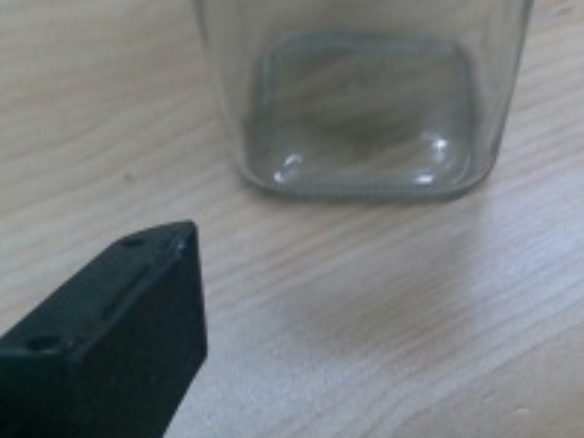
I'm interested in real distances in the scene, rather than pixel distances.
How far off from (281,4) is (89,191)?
8.5 centimetres

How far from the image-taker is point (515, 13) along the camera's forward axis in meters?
0.122

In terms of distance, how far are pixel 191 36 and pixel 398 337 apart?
12.7 cm

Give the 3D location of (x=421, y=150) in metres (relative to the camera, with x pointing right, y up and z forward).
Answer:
(0.032, 0.017, 0.153)

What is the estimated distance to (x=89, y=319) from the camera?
0.235 ft

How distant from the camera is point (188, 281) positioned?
92 mm

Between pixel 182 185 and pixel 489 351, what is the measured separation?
0.092 meters

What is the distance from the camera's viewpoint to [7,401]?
0.222ft

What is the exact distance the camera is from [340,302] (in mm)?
152

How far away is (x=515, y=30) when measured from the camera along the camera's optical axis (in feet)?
0.414

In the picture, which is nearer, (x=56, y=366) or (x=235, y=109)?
(x=56, y=366)

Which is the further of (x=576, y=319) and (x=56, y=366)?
(x=576, y=319)

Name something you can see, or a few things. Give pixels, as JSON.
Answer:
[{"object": "glass jar", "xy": [360, 48]}]

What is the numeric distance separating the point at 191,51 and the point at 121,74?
0.023 meters

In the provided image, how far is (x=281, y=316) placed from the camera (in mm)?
151

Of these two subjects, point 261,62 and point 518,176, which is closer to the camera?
point 261,62

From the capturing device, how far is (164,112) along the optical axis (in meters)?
0.196

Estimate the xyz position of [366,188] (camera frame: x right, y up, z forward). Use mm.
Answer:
(20, 8, 165)
